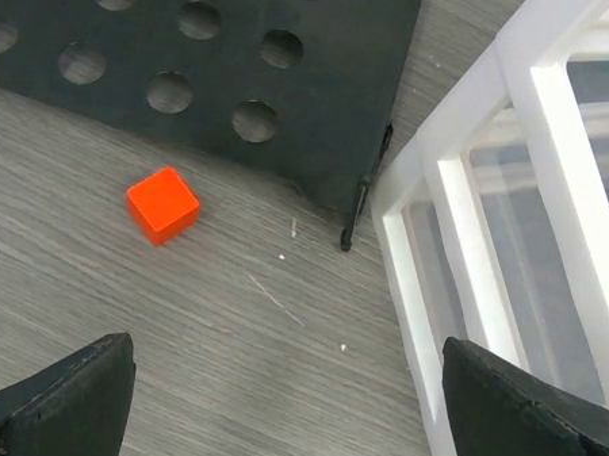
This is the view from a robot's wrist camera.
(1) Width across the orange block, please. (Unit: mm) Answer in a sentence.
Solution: For the orange block, the width is 29 mm.
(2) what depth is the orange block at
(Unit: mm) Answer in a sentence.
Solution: From the viewpoint of this photo, the orange block is 270 mm away.
